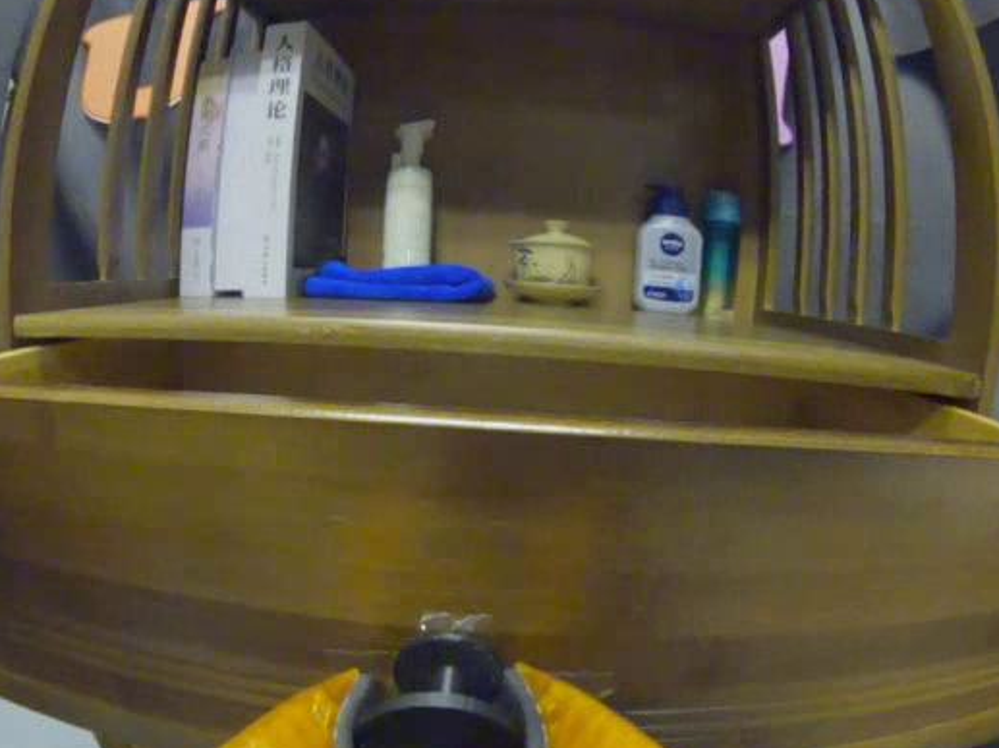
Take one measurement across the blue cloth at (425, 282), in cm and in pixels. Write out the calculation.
Real size ≈ 14.1 cm
Endpoints: (308, 279), (491, 285)
Size in the image = √((491 - 308)² + (285 - 279)²) = 183 px
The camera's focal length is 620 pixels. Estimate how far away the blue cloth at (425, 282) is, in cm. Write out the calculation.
Distance = focal length · real size / size in the image = 620 · 14.1 / 183 = 47.8 cm
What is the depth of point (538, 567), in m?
0.139
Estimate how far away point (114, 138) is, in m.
0.344
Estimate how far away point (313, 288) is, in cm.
46.1
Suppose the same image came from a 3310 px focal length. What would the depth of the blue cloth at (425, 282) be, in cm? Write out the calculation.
Distance = focal length · real size / size in the image = 3310 · 14.1 / 183 = 255.0 cm
